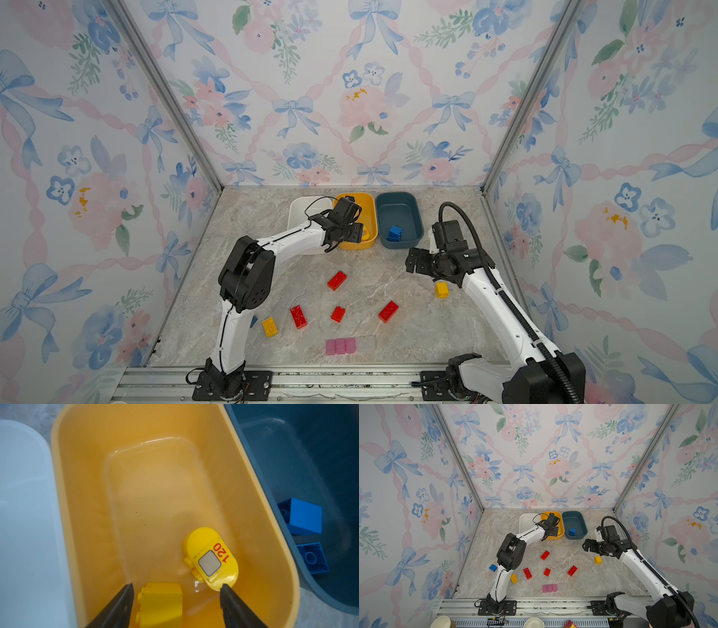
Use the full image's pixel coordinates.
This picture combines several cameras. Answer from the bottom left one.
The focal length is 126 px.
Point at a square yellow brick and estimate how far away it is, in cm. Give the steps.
Location: (160, 603)
Opposite edges: (140, 605), (182, 605)
Size in the image = 182 - 140 = 42 px
Actual size ≈ 3.9 cm
Distance = focal length × actual size / size in the image = 126 × 3.9 / 42 = 11.7 cm
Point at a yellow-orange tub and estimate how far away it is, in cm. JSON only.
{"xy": [81, 500], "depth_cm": 11.4}
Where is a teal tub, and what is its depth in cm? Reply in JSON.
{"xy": [291, 452], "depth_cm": 19.9}
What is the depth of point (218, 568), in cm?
12.6
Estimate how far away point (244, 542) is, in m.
0.15
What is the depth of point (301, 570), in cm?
10.1
